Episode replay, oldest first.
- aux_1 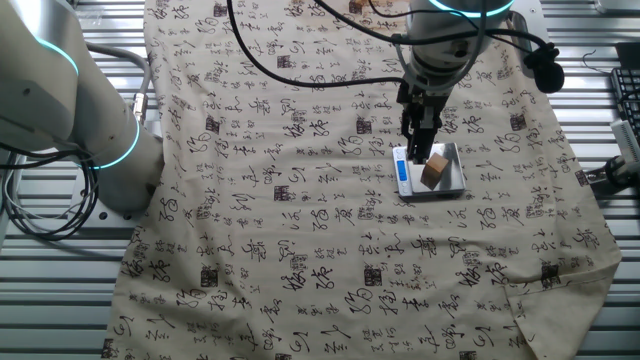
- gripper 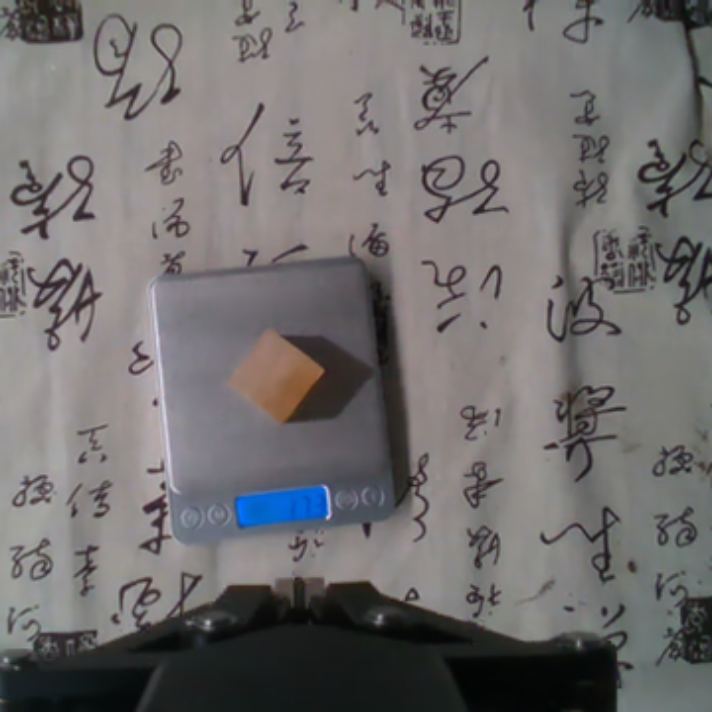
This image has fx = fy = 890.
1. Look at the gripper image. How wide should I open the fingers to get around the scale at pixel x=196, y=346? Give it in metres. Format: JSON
{"value_m": 0.106}
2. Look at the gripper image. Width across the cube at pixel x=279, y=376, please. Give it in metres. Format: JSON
{"value_m": 0.032}
